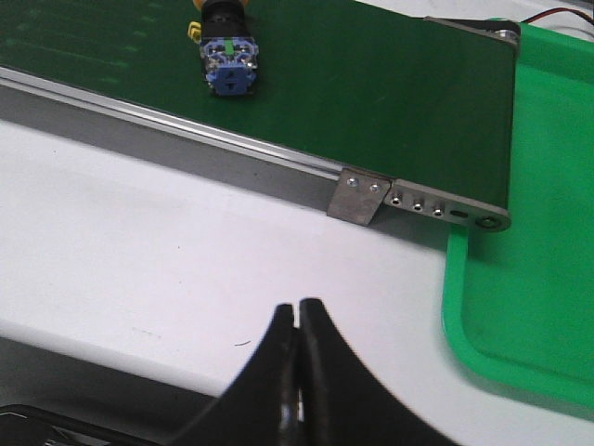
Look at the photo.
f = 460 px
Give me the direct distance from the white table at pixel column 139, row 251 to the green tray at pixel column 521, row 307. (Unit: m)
0.282 meters.
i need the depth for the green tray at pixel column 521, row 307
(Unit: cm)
34.1 centimeters.
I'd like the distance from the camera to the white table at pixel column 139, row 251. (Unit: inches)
12.9 inches.
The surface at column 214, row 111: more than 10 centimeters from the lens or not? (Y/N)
Y.
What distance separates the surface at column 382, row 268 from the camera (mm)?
344 millimeters.
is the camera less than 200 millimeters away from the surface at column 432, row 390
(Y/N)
N.
